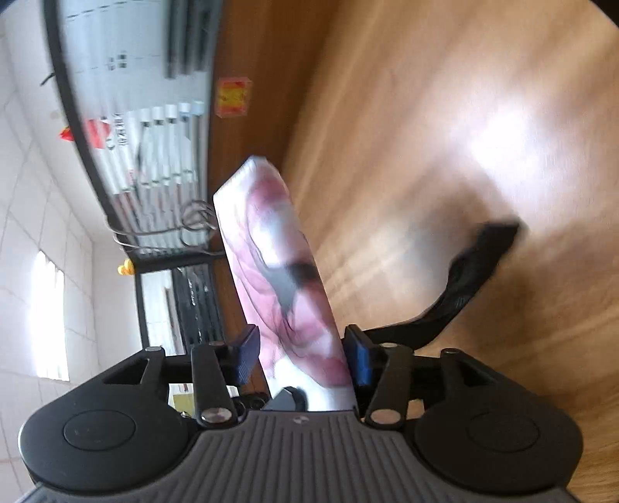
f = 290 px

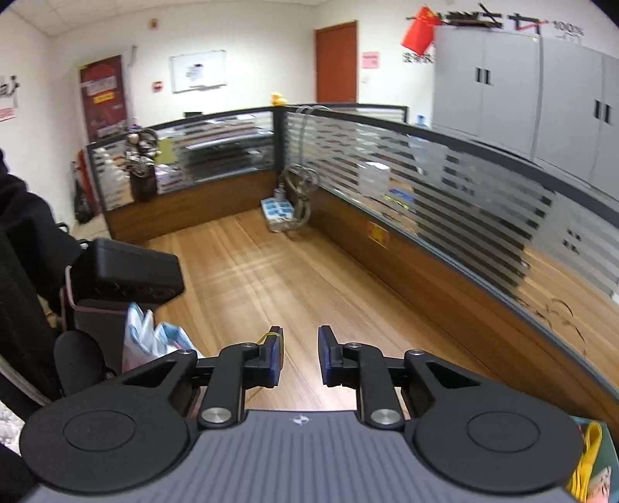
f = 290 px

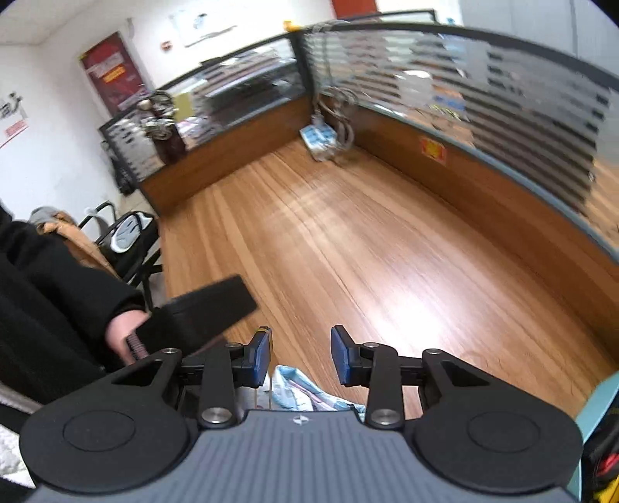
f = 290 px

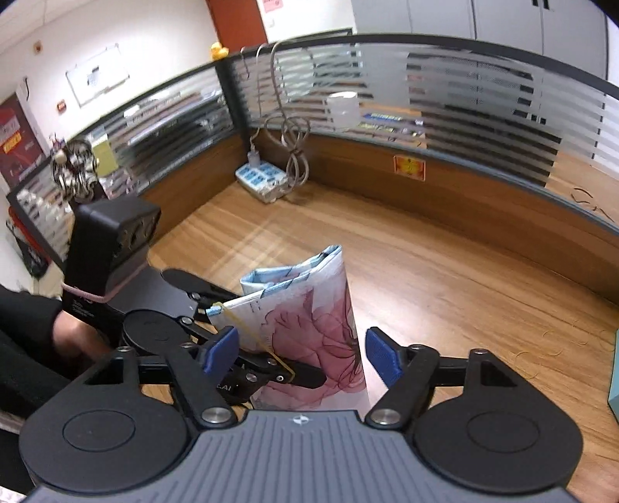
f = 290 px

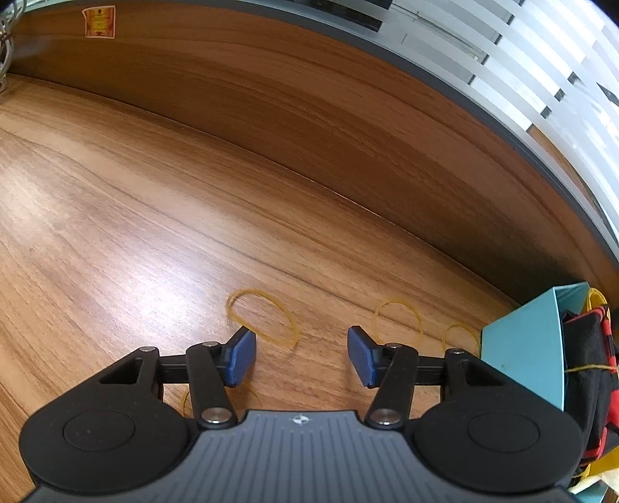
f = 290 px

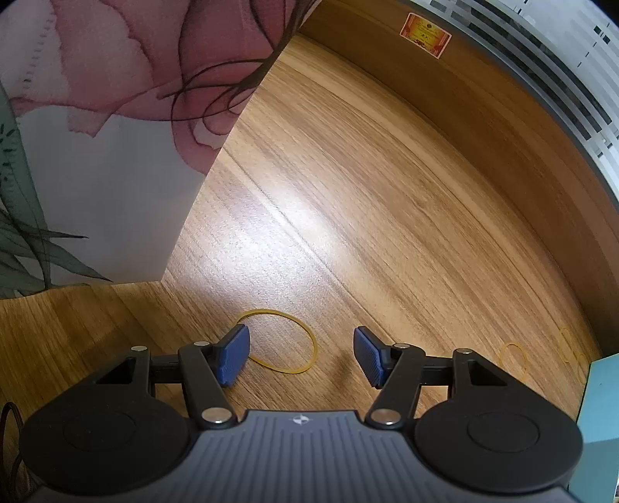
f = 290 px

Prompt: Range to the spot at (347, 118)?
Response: Roughly 27 centimetres.

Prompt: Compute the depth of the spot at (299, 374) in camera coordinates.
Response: Roughly 16 centimetres.

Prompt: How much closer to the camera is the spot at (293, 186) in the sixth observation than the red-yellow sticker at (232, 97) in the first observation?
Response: 13 centimetres.

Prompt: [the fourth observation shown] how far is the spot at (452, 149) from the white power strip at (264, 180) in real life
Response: Roughly 45 centimetres.

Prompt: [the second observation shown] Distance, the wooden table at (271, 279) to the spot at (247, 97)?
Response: Roughly 351 centimetres.

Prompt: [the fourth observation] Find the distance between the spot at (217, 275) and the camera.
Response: Roughly 53 centimetres.

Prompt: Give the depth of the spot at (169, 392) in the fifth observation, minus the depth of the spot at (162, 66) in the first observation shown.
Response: -17 centimetres.

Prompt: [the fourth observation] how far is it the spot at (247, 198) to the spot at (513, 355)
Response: Roughly 66 centimetres.

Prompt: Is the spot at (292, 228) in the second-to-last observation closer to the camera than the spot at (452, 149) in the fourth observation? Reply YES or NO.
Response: YES.

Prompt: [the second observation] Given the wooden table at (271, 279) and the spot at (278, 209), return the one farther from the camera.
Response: The spot at (278, 209).

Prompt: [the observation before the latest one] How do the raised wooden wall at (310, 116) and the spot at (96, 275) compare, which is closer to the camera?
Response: The spot at (96, 275).

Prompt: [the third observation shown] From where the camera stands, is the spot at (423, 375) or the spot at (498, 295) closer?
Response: The spot at (423, 375).

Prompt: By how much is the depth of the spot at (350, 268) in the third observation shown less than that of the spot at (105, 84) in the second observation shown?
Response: 168 centimetres.

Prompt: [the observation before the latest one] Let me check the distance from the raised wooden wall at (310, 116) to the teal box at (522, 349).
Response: Roughly 23 centimetres.

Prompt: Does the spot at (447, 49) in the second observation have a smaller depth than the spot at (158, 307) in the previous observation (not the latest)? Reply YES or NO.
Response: NO.

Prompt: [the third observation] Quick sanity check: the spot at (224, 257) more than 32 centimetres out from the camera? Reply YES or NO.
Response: YES.

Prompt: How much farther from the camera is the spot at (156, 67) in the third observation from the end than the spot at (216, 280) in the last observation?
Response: 232 centimetres.

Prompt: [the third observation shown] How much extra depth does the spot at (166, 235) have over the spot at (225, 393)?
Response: Roughly 69 centimetres.

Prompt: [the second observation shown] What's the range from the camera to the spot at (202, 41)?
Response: Roughly 263 centimetres.

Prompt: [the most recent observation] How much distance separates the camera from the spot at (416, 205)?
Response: Roughly 24 centimetres.

